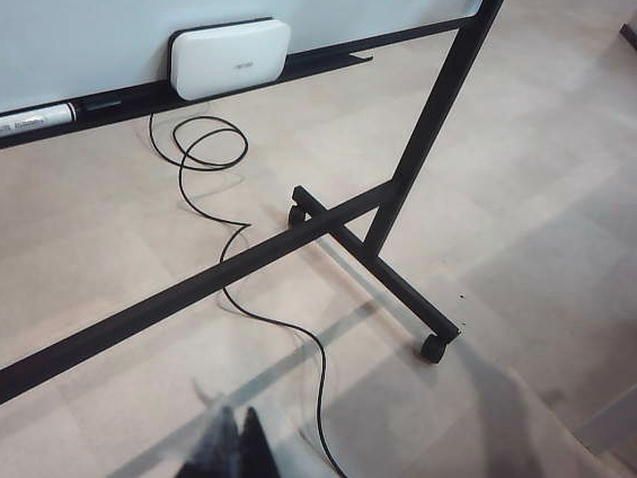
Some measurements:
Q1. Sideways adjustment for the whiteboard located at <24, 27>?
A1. 7.2 in left

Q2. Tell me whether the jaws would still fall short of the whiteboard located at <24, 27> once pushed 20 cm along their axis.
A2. Yes

